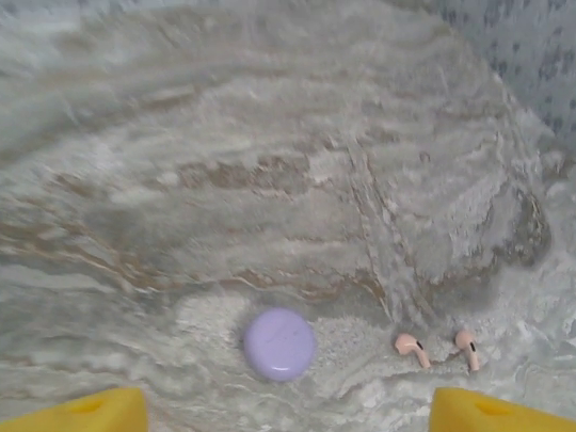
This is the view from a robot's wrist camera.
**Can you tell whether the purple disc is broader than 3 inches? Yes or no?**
No.

